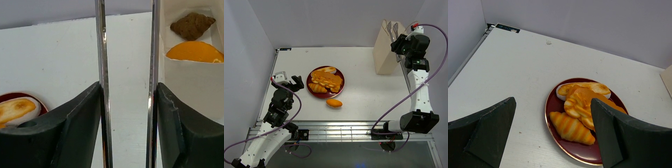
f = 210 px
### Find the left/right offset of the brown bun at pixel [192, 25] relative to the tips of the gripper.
Right 138 mm.

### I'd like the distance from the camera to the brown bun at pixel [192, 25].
About 514 mm.

